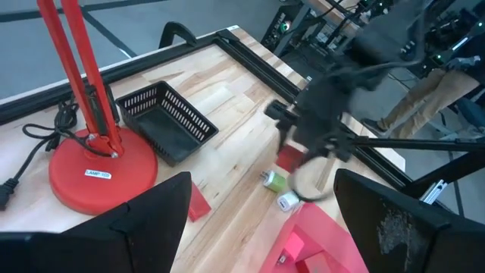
Input: The red block located at x=199, y=208: how far in front of the fingers, along the direction the hand points?
Output: 9.6 in
Input: Find the left/right offset of the black slotted basket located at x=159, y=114 relative to the tips of the gripper.
Output: 7.2 in left
Input: how far ahead along the gripper direction is the black slotted basket
Output: 15.4 in
Input: How big is the sideways gap from the hand to the red block located at x=199, y=208, and which way?
Output: 3.3 in left
Input: Vertically, in the tool's frame, how far is it from the tool tip's line to the red block located at x=199, y=208?
Output: 7.4 in down
